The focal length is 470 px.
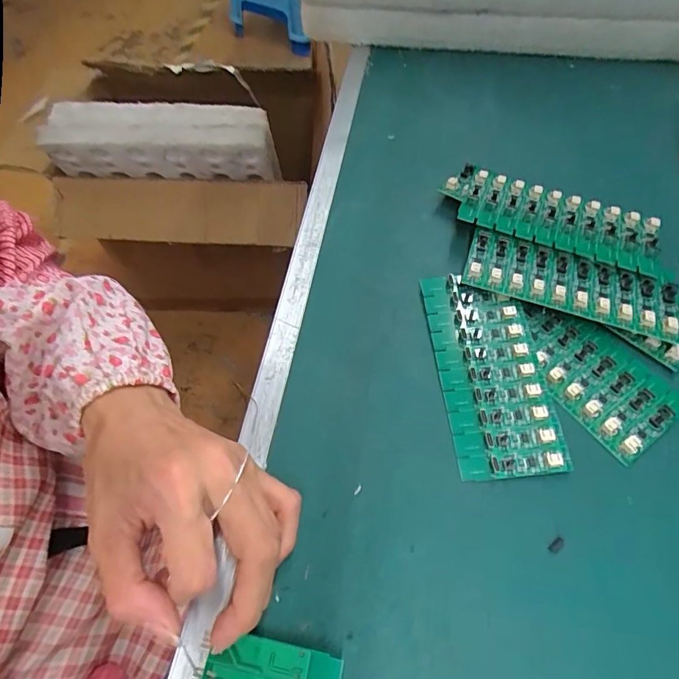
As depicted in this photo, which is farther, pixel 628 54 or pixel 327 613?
pixel 628 54

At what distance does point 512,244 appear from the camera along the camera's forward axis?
1.084ft

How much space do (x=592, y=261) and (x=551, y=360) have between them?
8.0cm

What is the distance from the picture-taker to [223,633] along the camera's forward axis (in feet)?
0.664

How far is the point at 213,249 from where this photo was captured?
919mm

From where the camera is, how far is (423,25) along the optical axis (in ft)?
1.650

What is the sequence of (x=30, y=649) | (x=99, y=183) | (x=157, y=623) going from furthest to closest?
(x=99, y=183) → (x=30, y=649) → (x=157, y=623)

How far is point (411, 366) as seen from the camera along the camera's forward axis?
0.303m

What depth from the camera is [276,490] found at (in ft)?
0.792

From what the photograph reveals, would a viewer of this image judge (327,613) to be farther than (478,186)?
No

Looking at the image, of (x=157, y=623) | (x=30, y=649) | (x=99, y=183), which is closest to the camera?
(x=157, y=623)

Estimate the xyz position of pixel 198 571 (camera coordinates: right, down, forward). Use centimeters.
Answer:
(-5.7, 9.5, 19.1)

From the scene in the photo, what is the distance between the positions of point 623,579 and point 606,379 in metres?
0.114

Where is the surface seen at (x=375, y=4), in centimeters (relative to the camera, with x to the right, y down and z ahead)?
(3.6, -33.4, 46.6)

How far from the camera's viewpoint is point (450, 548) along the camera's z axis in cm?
25.1

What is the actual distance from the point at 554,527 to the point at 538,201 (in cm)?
22.6

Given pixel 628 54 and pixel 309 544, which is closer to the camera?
pixel 309 544

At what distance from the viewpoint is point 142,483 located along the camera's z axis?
20.2cm

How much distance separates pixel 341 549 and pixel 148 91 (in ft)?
3.511

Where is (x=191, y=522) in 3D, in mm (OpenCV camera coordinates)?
(-62, 76, 195)

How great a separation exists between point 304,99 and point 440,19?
0.569 metres

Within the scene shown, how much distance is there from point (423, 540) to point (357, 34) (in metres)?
0.505

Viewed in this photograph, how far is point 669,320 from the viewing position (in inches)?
11.68
